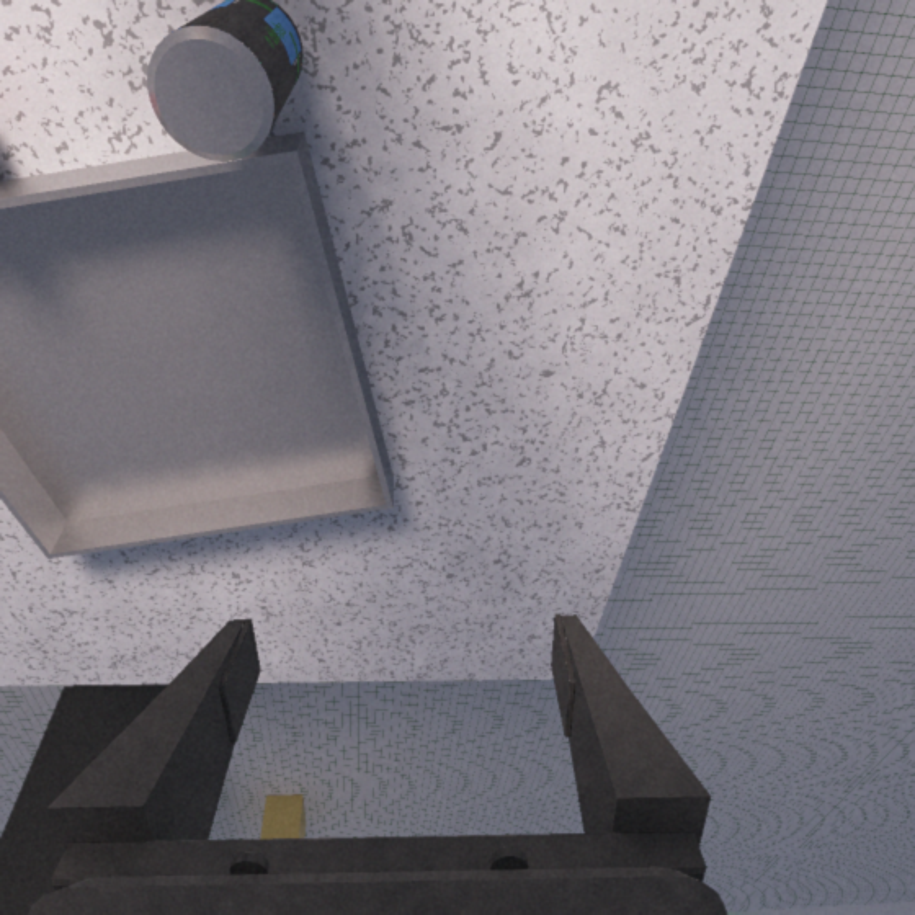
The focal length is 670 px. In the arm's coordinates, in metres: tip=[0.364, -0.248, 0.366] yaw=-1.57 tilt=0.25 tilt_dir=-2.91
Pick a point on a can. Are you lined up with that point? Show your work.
Can: pixel (226, 77)
Where the gripper would land: (397, 142)
Gap right in the image ~ -0.070 m
Gap up in the image ~ 0.061 m
Image right, in the arm's axes = (cos(yaw), sin(yaw)) = (cos(-1.57), sin(-1.57)) = (0.001, -1.000)
Image up, in the arm's axes = (-sin(yaw), cos(yaw)) = (1.000, 0.001)
Move = gap right * image right + gap up * image up = -0.070 * (0.001, -1.000) + 0.061 * (1.000, 0.001) = (0.061, 0.070) m
Goal = tip + move = (0.364, -0.248) + (0.061, 0.070) = (0.425, -0.178) m
Length of the move = sqrt(0.061**2 + 0.070**2) = 0.093 m
Lined up (within 0.02 m)? 0.093 >= 0.02, so no
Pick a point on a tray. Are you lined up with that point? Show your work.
Tray: pixel (178, 353)
Where the gripper would land: (397, 142)
Gap right in the image ~ -0.175 m
Gap up in the image ~ -0.146 m
Image right, in the arm's axes = (cos(yaw), sin(yaw)) = (cos(-1.57), sin(-1.57)) = (0.001, -1.000)
Image up, in the arm's axes = (-sin(yaw), cos(yaw)) = (1.000, 0.001)
Move = gap right * image right + gap up * image up = -0.175 * (0.001, -1.000) + (-0.146) * (1.000, 0.001) = (-0.146, 0.175) m
Goal = tip + move = (0.364, -0.248) + (-0.146, 0.175) = (0.218, -0.073) m
Length of the move = sqrt((-0.146)**2 + 0.175**2) = 0.228 m
Lined up (within 0.02 m)? 0.228 >= 0.02, so no
